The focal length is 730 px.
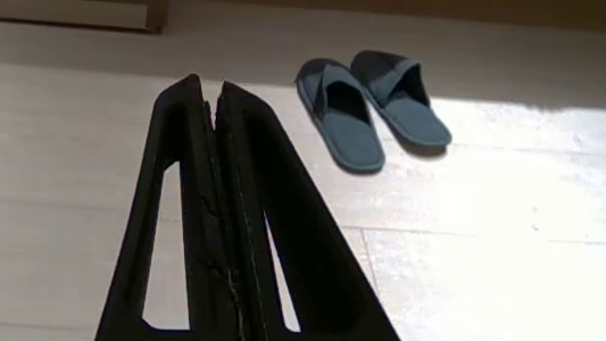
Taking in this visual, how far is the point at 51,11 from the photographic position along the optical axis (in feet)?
4.107

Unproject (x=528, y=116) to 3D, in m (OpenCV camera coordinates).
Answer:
(0.376, -0.096, 1.360)

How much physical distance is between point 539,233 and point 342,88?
1.189ft

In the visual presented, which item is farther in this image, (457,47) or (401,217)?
(457,47)

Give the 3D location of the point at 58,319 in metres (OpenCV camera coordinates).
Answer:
(-0.288, 0.177, 0.840)

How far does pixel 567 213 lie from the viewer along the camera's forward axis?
46.85 inches

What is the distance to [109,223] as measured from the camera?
0.949 m

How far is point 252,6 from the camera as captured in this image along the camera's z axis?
4.783ft

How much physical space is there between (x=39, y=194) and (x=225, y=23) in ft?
1.848

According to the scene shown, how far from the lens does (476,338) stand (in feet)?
3.206

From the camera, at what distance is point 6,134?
41.05 inches

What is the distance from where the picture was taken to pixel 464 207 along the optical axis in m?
1.153

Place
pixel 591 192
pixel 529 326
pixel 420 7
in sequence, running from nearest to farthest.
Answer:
pixel 529 326 → pixel 591 192 → pixel 420 7

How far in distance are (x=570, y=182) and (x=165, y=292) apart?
0.698 meters

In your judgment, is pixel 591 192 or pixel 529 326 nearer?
pixel 529 326

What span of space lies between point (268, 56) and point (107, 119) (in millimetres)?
351

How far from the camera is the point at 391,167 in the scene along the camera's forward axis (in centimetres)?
118.4

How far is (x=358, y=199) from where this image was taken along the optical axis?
3.660 ft

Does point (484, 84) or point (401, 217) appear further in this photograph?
point (484, 84)

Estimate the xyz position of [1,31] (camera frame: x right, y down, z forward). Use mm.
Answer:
(-534, -248, 1226)

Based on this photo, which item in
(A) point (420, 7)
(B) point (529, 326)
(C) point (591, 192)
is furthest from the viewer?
(A) point (420, 7)

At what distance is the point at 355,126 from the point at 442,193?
169mm

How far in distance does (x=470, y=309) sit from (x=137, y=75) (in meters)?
0.630
